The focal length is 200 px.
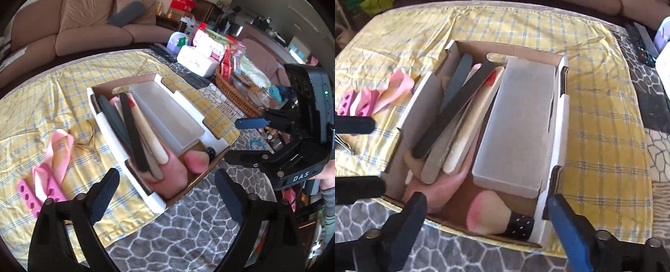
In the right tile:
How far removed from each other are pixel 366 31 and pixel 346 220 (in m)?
0.542

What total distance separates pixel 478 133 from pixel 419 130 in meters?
0.074

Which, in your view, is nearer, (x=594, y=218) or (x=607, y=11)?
(x=594, y=218)

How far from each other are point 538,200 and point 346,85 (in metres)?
0.439

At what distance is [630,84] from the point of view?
0.316m

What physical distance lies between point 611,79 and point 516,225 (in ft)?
0.993

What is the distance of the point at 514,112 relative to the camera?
0.227 meters

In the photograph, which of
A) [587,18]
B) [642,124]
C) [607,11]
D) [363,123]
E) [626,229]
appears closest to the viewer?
[363,123]

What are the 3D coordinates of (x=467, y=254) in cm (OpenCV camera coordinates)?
(-3.7, 13.3, 18.9)

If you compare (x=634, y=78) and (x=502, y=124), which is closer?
(x=502, y=124)

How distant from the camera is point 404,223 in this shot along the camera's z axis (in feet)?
0.263

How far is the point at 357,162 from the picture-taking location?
23.3cm

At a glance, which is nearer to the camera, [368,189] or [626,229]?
[368,189]

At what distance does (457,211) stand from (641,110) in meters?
0.344

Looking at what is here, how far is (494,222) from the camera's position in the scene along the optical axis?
0.576 feet

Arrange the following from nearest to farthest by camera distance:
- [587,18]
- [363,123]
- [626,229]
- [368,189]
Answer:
[368,189], [363,123], [626,229], [587,18]

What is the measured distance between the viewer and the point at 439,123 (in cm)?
22.6

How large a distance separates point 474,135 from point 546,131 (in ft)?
0.274

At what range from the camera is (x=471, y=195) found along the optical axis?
21.4 centimetres

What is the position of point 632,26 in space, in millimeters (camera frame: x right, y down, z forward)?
(390, -324, 414)

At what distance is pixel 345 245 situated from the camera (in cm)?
5.6

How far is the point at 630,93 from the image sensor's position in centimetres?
30.3

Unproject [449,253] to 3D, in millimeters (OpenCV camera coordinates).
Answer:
(-59, 134, 188)
